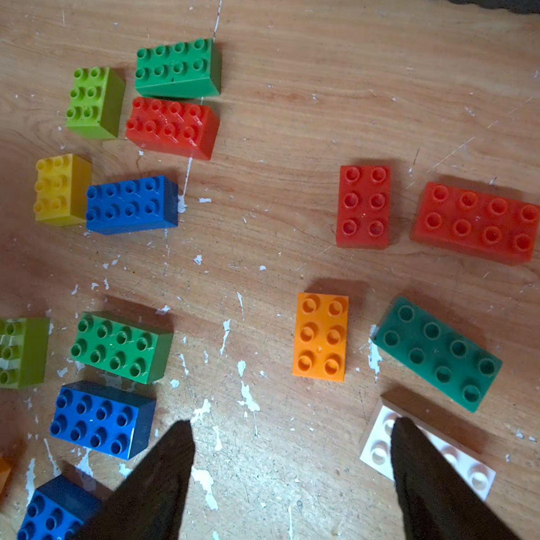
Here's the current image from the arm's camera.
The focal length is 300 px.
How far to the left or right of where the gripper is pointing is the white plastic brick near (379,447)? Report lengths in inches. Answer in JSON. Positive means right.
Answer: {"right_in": 1.8}
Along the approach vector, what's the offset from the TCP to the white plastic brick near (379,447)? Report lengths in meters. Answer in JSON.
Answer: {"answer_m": 0.046}
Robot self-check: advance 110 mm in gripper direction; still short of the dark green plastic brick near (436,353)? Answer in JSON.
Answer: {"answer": false}
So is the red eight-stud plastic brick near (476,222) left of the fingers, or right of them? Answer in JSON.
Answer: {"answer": "right"}
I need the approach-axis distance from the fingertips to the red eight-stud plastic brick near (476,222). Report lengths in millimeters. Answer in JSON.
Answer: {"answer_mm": 108}
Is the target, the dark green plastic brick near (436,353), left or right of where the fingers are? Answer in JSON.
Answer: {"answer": "right"}
